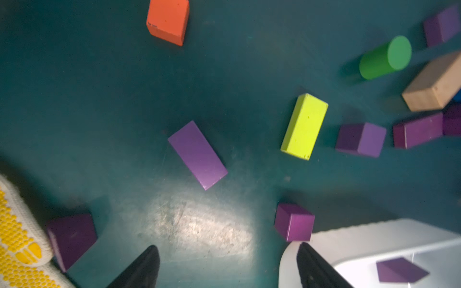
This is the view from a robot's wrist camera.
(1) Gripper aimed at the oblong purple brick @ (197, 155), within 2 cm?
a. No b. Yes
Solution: a
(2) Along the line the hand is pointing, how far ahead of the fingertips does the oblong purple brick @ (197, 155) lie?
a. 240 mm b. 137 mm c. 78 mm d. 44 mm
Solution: c
